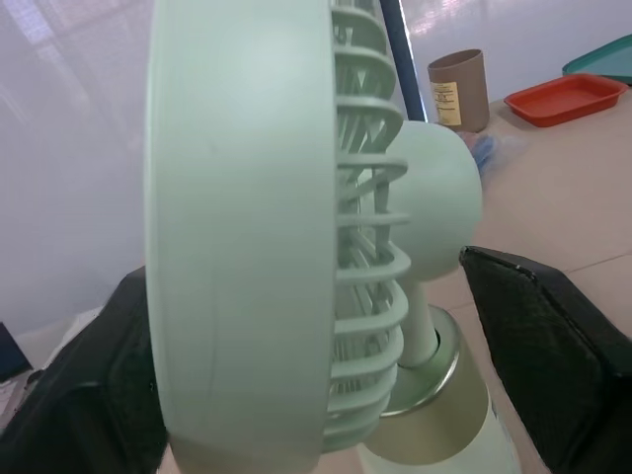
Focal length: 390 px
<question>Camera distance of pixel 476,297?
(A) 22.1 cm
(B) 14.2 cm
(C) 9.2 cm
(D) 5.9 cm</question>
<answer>C</answer>
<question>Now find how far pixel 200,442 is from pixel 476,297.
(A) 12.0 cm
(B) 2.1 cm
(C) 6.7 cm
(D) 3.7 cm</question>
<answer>C</answer>
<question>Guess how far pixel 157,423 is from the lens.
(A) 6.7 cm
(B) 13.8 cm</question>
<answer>A</answer>
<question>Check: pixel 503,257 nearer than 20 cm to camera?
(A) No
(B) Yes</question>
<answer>B</answer>
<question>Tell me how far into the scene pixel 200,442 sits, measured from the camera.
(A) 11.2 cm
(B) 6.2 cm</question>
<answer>B</answer>
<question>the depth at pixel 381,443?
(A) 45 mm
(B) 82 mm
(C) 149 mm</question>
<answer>C</answer>
